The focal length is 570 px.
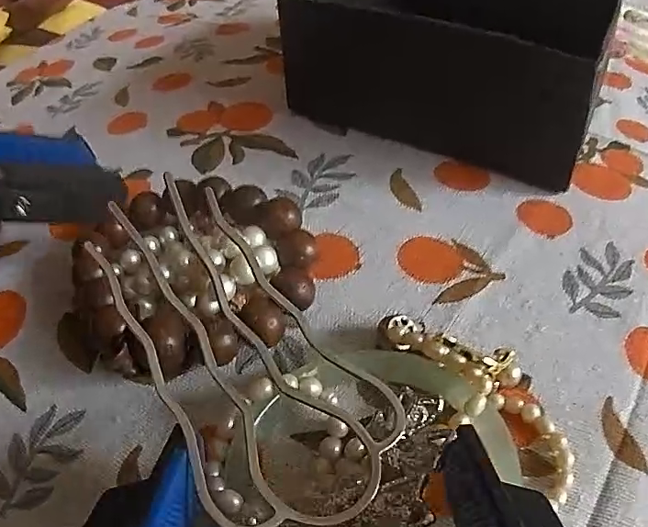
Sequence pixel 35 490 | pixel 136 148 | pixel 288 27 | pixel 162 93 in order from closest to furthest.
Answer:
pixel 35 490 < pixel 288 27 < pixel 136 148 < pixel 162 93

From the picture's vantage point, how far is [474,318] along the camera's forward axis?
165mm

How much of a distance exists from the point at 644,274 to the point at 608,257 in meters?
0.015

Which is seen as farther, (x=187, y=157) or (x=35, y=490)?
(x=187, y=157)

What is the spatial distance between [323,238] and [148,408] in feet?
0.267

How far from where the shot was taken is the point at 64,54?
1.106ft

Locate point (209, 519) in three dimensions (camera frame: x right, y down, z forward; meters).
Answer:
(-0.026, 0.058, 0.117)

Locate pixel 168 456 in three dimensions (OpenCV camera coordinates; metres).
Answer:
(-0.030, 0.037, 0.101)

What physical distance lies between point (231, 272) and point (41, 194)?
0.201 feet

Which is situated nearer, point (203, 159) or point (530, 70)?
point (530, 70)

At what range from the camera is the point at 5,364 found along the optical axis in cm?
16.1

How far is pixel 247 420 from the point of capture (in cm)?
13.7

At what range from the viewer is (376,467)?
0.379 ft

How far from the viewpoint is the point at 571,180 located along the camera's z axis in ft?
0.650

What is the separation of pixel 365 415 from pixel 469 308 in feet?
0.170

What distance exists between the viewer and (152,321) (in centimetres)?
14.6

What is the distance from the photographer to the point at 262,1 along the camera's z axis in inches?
14.47

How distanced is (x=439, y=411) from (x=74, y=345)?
11.2 centimetres

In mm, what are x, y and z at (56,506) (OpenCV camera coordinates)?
(-71, 63, 127)

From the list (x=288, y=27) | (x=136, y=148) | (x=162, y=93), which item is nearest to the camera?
(x=288, y=27)

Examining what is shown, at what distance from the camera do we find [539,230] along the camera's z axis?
19.1 cm

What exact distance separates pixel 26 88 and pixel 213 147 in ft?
0.542

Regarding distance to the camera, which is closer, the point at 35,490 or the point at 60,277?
the point at 35,490
